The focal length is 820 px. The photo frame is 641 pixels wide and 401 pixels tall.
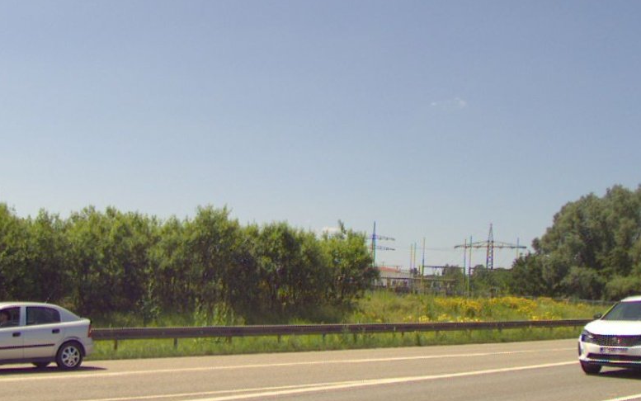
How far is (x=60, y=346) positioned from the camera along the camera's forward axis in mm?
16326

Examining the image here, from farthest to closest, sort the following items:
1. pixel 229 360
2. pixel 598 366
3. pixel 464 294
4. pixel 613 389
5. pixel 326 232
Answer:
pixel 464 294 → pixel 326 232 → pixel 229 360 → pixel 598 366 → pixel 613 389

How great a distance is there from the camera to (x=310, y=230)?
3170 cm

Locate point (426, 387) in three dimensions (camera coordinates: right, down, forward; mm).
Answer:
(1791, 3097, 14358)

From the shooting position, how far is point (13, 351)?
15567 mm

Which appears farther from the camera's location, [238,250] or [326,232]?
[326,232]

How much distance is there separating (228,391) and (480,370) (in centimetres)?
698

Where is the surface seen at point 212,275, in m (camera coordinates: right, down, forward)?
(-3.98, 2.64, 29.98)

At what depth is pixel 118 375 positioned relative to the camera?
15319 mm

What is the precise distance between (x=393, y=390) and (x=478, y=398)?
155 cm

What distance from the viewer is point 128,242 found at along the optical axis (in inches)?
1066

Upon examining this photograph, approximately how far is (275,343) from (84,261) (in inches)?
266

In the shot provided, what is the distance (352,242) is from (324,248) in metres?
4.45

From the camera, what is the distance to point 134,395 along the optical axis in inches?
477

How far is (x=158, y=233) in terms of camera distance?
30113 mm

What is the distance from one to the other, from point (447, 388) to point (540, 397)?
1.59 metres

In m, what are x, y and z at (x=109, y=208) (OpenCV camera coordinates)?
(-8.19, 0.21, 31.26)

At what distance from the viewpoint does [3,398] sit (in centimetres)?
1117

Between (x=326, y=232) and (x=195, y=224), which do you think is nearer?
(x=195, y=224)

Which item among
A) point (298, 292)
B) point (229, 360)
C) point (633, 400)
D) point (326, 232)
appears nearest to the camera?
point (633, 400)

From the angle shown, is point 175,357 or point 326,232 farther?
point 326,232

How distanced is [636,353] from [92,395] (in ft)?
36.5

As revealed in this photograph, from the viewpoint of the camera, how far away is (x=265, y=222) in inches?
1257
